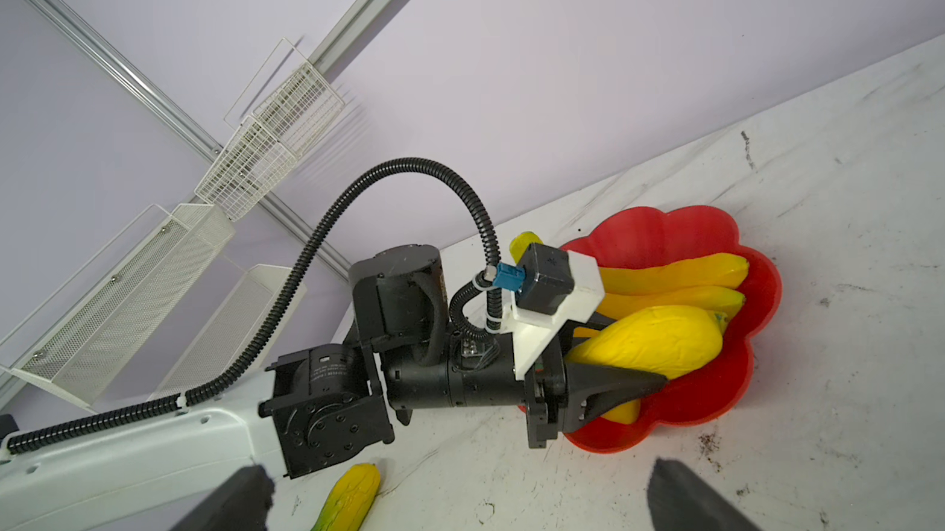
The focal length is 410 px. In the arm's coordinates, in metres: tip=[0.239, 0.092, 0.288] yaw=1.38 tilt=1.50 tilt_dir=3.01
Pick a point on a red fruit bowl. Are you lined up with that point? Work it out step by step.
Red fruit bowl: at (644, 236)
Going straight down, the gripper lands: below the image
Error right in the image ≈ 0.081 m
Error up in the image ≈ 0.329 m
Image right, in the arm's axes = (cos(yaw), sin(yaw)) = (cos(1.38), sin(1.38)) = (0.190, 0.982)
Image up, in the arm's axes = (-sin(yaw), cos(yaw)) = (-0.982, 0.190)
Move = error right × image right + error up × image up = 0.081 × (0.190, 0.982) + 0.329 × (-0.982, 0.190) = (-0.308, 0.142) m
New position = tip + move = (0.239, 0.092) + (-0.308, 0.142) = (-0.069, 0.234) m
Distance to move = √((-0.308)² + 0.142²) = 0.339 m
Lined up (within 0.02 m)? 0.339 ≥ 0.02, so no
